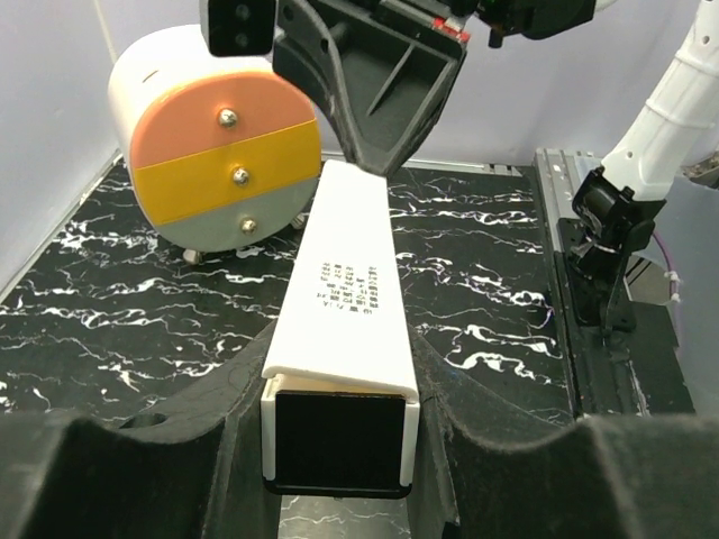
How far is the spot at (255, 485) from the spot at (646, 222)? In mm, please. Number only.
578
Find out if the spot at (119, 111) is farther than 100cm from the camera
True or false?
False
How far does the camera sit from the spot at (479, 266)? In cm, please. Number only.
66.4
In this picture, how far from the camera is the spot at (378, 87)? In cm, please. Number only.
23.9
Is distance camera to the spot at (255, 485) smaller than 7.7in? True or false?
True
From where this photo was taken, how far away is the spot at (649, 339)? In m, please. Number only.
0.581
